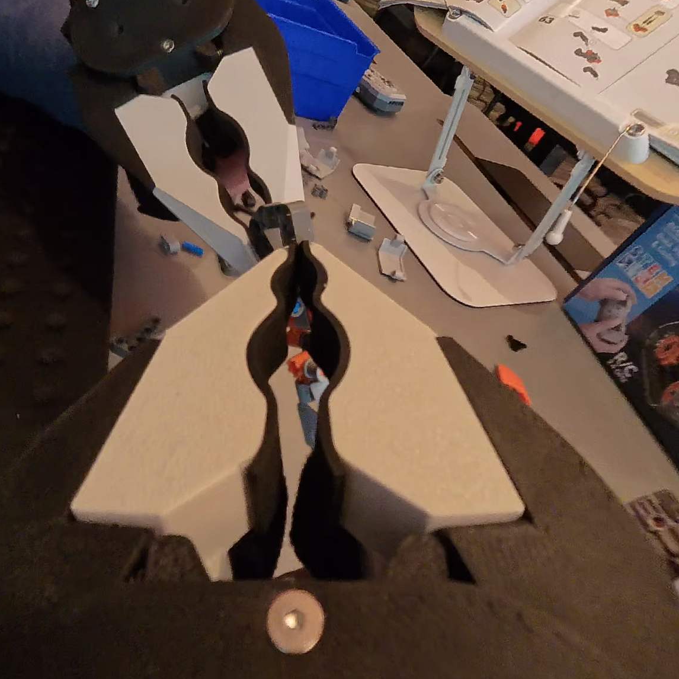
Estimate how far from the lens pixel column 503, row 534 is.
[a] 10cm
[b] 15cm
[c] 7cm
Answer:
c
Is pixel column 497, row 81 at a shallower depth than pixel column 233, row 103?
[a] Yes
[b] No
Answer:
b
From this vantage point, how far off is pixel column 43, row 360?
[a] 48cm
[b] 32cm
[c] 73cm
[d] 21cm
Answer:
d
